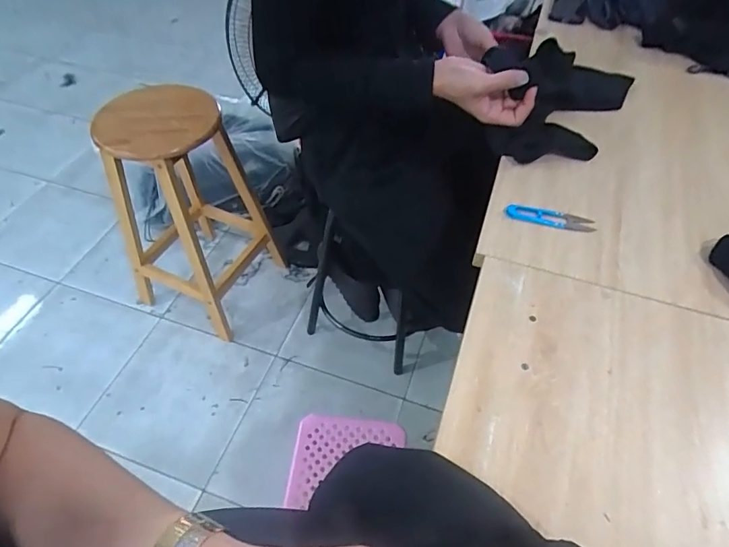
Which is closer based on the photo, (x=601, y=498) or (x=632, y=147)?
(x=601, y=498)

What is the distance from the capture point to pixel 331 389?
132.5 cm

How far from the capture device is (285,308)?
1468 millimetres

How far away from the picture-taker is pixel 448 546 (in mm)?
379

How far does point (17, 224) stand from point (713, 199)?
194.3 centimetres

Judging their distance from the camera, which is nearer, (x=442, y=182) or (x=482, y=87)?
(x=482, y=87)

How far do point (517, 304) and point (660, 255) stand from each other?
0.21 m

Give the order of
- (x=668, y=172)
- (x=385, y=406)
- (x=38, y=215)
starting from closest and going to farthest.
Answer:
(x=668, y=172)
(x=385, y=406)
(x=38, y=215)

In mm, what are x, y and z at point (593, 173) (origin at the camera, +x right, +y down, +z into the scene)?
(342, -149, 701)

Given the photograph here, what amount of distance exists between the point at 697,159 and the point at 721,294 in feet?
0.83

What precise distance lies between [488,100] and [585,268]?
27.2cm

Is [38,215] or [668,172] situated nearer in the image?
[668,172]

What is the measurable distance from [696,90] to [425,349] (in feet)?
2.90

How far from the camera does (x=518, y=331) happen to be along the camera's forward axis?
0.54m

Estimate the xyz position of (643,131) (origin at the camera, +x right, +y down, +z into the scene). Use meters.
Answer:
(0.444, -0.226, 0.749)

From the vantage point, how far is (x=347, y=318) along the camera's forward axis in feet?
4.73

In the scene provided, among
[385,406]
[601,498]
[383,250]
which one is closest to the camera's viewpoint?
[601,498]

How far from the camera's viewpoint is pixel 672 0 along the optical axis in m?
0.92

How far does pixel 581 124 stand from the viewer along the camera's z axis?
762 millimetres

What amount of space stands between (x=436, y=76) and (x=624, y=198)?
31.8 cm

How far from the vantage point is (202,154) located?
1.41 m

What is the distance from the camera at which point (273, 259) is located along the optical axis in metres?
1.62

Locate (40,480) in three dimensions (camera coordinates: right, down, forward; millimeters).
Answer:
(-203, 130, 294)
